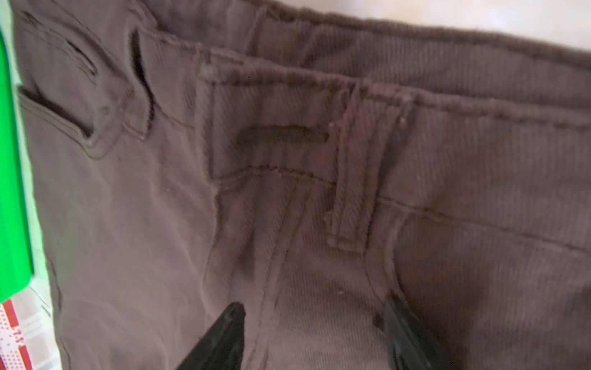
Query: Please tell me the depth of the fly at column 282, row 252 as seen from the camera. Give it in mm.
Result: That's 105 millimeters.
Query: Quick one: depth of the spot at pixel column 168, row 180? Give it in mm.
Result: 129 millimeters from the camera.
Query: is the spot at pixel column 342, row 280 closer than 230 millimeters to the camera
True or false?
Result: true
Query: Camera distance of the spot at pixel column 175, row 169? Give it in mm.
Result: Approximately 125 millimeters.
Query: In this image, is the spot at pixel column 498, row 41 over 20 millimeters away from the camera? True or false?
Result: true
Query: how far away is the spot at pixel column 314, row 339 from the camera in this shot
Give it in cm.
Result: Estimated at 10.6 centimeters.
